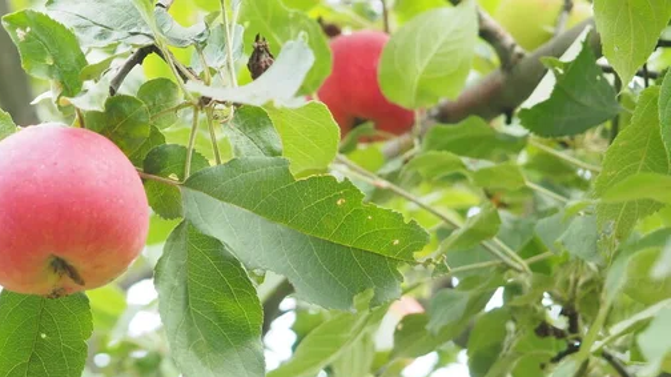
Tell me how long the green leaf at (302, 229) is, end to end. 9.0cm.
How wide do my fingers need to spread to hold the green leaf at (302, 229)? 4.0cm.
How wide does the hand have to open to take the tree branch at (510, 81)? 2.2cm.
